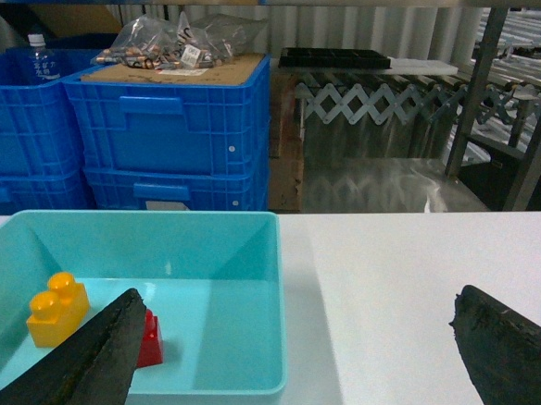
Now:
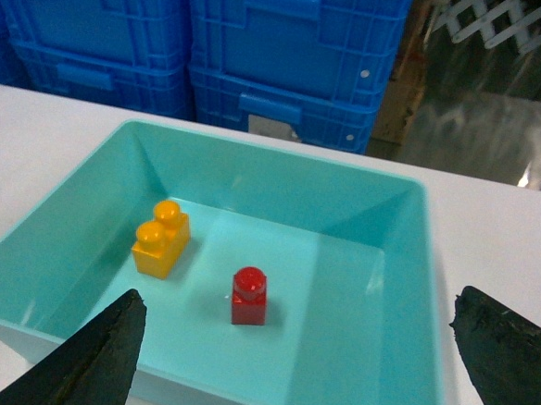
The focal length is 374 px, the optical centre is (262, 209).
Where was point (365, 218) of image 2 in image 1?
[243, 255]
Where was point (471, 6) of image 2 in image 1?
[329, 96]
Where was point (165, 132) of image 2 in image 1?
[54, 217]
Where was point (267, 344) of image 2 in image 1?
[166, 379]
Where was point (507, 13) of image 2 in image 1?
[356, 97]
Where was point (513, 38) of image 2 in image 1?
[368, 114]
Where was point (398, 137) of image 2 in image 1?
[295, 204]
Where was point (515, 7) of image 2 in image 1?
[361, 92]
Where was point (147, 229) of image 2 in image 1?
[41, 299]
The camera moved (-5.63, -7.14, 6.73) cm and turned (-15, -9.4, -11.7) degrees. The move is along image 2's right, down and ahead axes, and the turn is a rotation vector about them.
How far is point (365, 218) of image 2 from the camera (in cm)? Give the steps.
In image 1: (243, 255)
Lens distortion: small
With the camera's turn undone = (243, 255) rotated by (15, 9.4, 11.7) degrees = (306, 158)
Disparity in y = 158 - 218 = -60 px
Pixels from centre = 158 - 209 = -51 px
Depth = (focal length × move down - pixels from centre × move ahead) / disparity = (374 × (-7.14) - (-51) × 6.73) / (-60) = (-2670.36 - (-343.23)) / (-60) = -2327.13 / (-60) = 38.8 cm
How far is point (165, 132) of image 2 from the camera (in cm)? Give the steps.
In image 1: (54, 217)
Lens distortion: small
With the camera's turn undone = (54, 217) rotated by (15, 9.4, 11.7) degrees = (134, 85)
Disparity in y = 85 - 132 = -47 px
Pixels from centre = 85 - 209 = -124 px
Depth = (focal length × move down - pixels from centre × move ahead) / disparity = (374 × (-7.14) - (-124) × 6.73) / (-47) = (-2670.36 - (-834.52)) / (-47) = -1835.84 / (-47) = 39.1 cm
